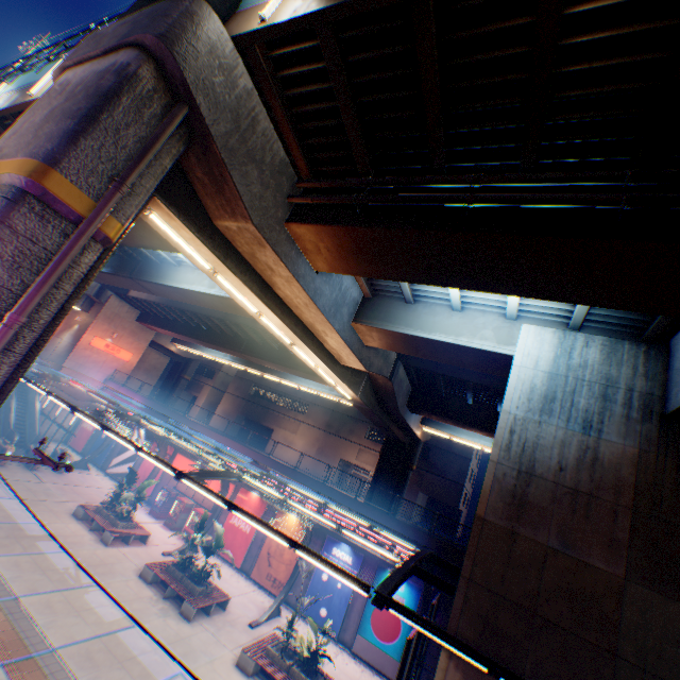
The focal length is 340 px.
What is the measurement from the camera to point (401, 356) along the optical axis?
67.6 ft

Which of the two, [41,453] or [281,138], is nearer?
[41,453]

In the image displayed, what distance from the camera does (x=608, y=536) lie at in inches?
317

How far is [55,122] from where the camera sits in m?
5.59

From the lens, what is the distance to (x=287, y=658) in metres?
14.2

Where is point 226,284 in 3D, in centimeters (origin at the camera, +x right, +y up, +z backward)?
(-348, 171, -1045)

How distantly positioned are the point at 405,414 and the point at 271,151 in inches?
739

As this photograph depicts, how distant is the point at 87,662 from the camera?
11.1 m

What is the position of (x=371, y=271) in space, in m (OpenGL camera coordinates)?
(0.88, 1.93, -9.55)

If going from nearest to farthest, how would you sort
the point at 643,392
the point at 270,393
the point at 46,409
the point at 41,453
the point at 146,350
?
the point at 41,453 < the point at 643,392 < the point at 46,409 < the point at 146,350 < the point at 270,393

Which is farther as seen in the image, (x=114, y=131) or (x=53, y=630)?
(x=53, y=630)

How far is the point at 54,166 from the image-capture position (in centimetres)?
521

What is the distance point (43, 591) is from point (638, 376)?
22.1m

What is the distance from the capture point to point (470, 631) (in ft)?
26.8

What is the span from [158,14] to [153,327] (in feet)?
118

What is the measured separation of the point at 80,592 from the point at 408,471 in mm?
23546

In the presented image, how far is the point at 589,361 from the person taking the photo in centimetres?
985

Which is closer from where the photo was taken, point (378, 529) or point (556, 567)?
point (556, 567)

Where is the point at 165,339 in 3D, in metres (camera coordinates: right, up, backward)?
(-21.43, 0.07, -41.69)

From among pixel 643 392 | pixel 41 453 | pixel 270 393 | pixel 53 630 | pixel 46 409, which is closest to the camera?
pixel 41 453

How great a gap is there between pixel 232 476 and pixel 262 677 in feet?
27.7

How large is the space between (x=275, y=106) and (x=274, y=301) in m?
5.55

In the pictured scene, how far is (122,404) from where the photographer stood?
2352 cm
